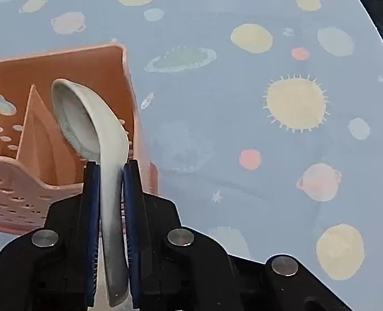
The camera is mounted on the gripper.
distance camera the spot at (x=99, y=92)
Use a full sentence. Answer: Seen from the camera, the spot at (x=99, y=92) lies at a depth of 7.4 inches.
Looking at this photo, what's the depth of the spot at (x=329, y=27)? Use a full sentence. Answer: The spot at (x=329, y=27) sits 14.3 inches from the camera.
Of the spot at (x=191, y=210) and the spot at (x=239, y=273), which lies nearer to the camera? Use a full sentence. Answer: In this photo, of the spot at (x=191, y=210) and the spot at (x=239, y=273), the one closer to the camera is the spot at (x=239, y=273).
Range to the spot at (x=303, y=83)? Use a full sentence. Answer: In camera coordinates, the spot at (x=303, y=83) has a depth of 12.8 inches.
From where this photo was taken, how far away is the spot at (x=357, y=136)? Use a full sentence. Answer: From the lens, the spot at (x=357, y=136) is about 11.8 inches away.
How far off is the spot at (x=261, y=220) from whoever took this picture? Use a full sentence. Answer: The spot at (x=261, y=220) is at a depth of 10.6 inches.
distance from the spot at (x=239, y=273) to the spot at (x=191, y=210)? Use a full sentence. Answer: The estimated distance from the spot at (x=191, y=210) to the spot at (x=239, y=273) is 7.8 inches.
